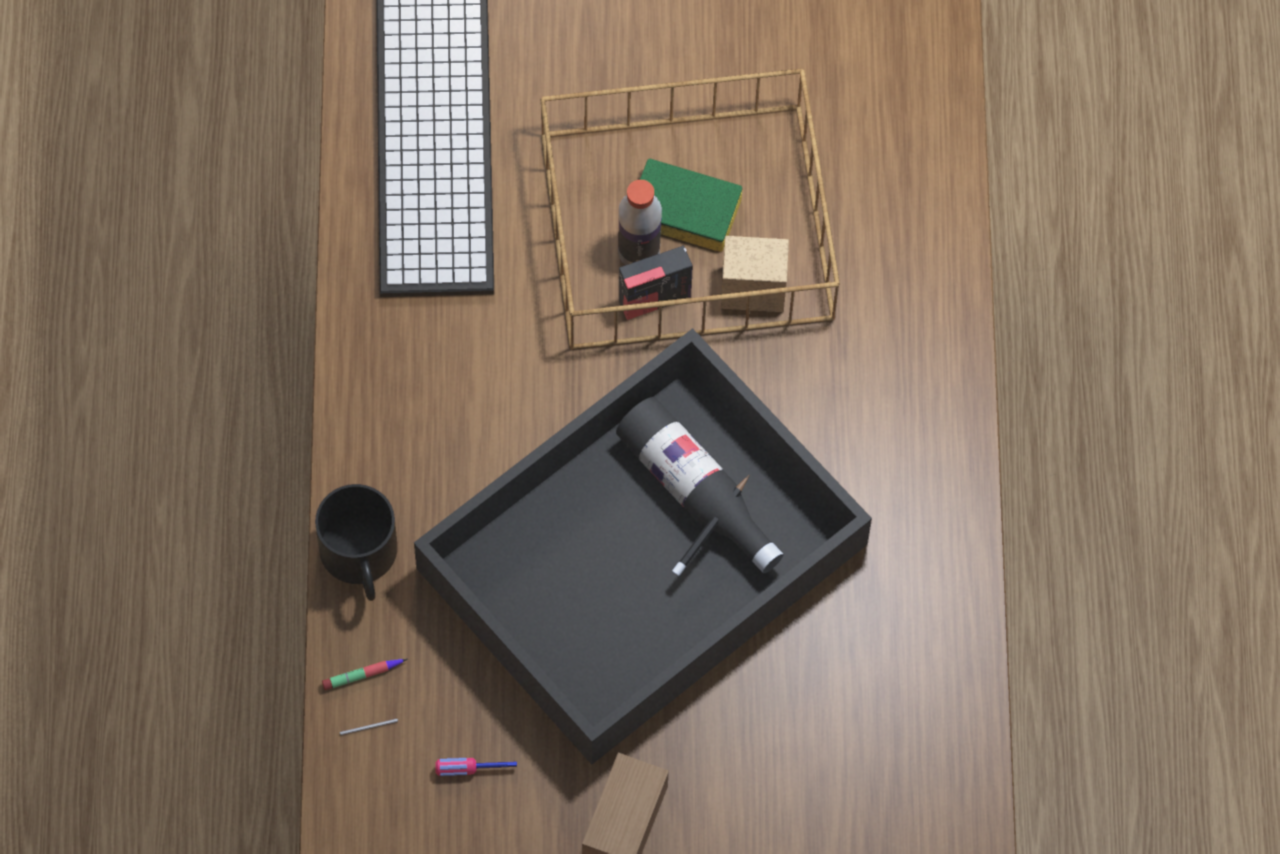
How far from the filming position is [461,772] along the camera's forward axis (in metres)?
4.632

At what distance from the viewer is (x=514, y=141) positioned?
4961mm

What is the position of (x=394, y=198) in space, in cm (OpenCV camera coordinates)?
(-28.0, -26.1, 490.9)

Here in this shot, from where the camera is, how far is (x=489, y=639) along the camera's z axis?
4671 mm

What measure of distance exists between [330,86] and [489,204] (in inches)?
9.68

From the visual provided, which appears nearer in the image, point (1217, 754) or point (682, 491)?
point (682, 491)

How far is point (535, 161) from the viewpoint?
495.0 centimetres

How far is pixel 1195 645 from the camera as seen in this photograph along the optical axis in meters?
5.569

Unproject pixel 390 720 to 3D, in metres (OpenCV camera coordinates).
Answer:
(-0.271, 0.318, 4.666)

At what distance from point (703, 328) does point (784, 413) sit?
5.26 inches

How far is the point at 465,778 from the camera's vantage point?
15.233 ft

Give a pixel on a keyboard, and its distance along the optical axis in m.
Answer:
(434, 148), 4.940 m

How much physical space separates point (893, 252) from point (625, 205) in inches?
12.97

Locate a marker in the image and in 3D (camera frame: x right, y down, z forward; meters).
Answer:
(360,673), at (-0.304, 0.268, 4.679)

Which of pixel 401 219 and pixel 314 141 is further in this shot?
pixel 314 141

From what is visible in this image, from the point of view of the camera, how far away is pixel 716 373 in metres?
4.776

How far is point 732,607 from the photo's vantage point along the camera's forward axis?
4.725 metres

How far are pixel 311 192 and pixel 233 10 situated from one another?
0.998 ft
